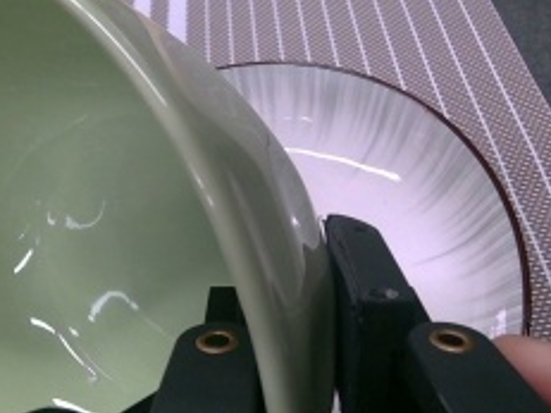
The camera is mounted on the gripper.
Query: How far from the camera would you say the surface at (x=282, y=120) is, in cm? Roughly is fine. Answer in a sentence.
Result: From where the picture was taken, the surface at (x=282, y=120) is about 21 cm away.
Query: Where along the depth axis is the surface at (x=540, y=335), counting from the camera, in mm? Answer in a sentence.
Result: The surface at (x=540, y=335) sits 163 mm from the camera.
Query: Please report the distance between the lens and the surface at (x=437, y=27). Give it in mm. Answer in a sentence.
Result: The surface at (x=437, y=27) is at a depth of 250 mm.
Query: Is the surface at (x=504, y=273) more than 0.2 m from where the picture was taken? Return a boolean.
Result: False
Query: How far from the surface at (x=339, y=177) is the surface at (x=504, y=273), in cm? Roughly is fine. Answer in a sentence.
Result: The distance separating the surface at (x=504, y=273) and the surface at (x=339, y=177) is roughly 7 cm.
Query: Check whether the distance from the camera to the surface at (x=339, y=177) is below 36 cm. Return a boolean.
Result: True
